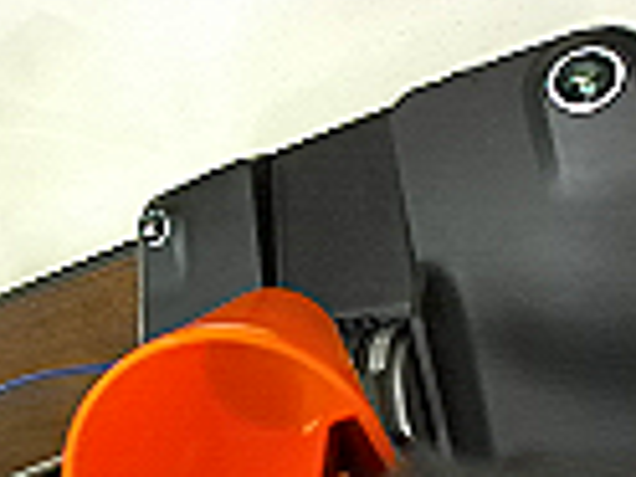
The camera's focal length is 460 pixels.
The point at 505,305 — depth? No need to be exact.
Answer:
42cm, roughly.
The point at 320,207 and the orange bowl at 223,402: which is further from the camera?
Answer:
My answer is the point at 320,207.
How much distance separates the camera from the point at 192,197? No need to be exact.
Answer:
About 64cm from the camera.
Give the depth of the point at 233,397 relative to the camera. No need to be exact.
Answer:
16cm or so.
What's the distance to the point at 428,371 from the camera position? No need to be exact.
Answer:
39cm from the camera.
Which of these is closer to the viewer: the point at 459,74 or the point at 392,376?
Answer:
The point at 392,376, I think.
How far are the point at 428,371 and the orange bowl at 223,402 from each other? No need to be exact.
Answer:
It's about 27cm.
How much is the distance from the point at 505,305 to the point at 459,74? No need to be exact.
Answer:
About 23cm.
